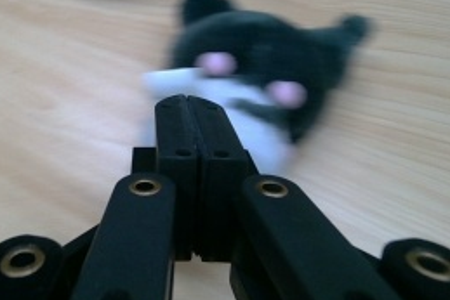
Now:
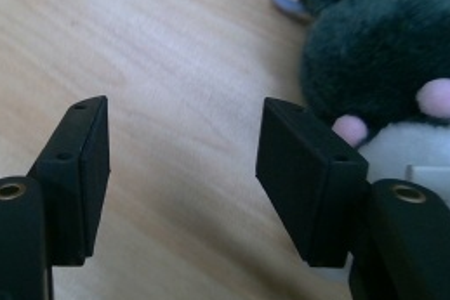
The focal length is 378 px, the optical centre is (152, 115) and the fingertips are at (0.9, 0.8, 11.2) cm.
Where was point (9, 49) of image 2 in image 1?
out of view
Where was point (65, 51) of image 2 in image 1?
[6, 91]
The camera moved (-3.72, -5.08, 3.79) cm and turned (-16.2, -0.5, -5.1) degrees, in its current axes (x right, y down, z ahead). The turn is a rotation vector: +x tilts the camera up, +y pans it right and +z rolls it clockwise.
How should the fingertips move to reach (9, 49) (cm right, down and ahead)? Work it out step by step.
Same point in image 1: out of view, so can't triangulate
Depth by eye ≈ 15.6 cm
Right of the camera = (x - centre x) · depth / focal length = (9 - 152) · 15.6 / 378 = -5.9 cm
Down from the camera = (y - centre y) · depth / focal length = (49 - 115) · 15.6 / 378 = -2.7 cm
From the fingertips = (right, down, depth) - fingertips = (-5.9, -2.7, 15.6) - (0.9, 0.8, 11.2) = (-6.8, -3.5, 4.4) cm
If I closed now, would that point be between the fingertips? no
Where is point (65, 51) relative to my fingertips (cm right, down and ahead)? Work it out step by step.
Same point in image 1: (6, 91)
Lens distortion: small
Corrected for the turn = (6, 91) rotated by (16.2, 0.5, 5.1) degrees = (8, -35)
Disparity in y = -35 - 51 = -86 px
Pixels from centre = -35 - 115 = -150 px
Depth = (focal length · move down - pixels from centre · move ahead) / disparity = (378 · (-5.08) - (-150) · 3.79) / (-86) = (-1920.24 - (-568.5)) / (-86) = -1351.74 / (-86) = 15.7 cm
Right of the camera = (x - centre x) · depth / focal length = (65 - 152) · 15.7 / 378 = -3.6 cm
Down from the camera = (y - centre y) · depth / focal length = (51 - 115) · 15.7 / 378 = -2.7 cm
From the fingertips = (right, down, depth) - fingertips = (-3.6, -2.7, 15.7) - (0.9, 0.8, 11.2) = (-4.5, -3.5, 4.5) cm
If I closed now, would that point be between the fingertips? no
